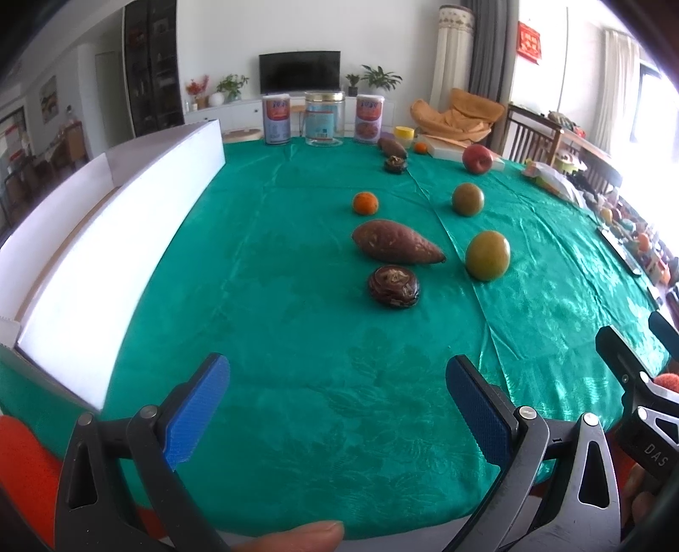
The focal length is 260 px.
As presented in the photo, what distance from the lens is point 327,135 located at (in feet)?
1.68

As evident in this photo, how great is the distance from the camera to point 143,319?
7.69 inches

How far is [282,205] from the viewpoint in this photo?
334mm

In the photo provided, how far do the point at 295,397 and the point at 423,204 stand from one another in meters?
0.31

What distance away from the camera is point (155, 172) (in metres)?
0.22

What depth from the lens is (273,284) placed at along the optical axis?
23.4cm

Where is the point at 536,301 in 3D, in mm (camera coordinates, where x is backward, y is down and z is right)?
(-225, 22, 219)

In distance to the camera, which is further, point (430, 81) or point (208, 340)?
point (430, 81)

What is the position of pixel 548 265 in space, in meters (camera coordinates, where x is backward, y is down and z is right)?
(-0.273, -0.022, 0.292)

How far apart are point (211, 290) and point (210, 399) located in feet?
0.52

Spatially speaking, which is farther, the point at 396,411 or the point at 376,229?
the point at 376,229

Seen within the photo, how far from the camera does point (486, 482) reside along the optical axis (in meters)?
0.11

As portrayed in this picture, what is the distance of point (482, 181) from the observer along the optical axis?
0.45 m

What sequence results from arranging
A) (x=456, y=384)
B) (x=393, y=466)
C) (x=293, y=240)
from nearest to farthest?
(x=456, y=384)
(x=393, y=466)
(x=293, y=240)

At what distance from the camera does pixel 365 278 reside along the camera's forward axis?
0.24 m

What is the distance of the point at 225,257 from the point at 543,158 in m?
2.38

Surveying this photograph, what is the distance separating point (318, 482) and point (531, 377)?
0.19 meters
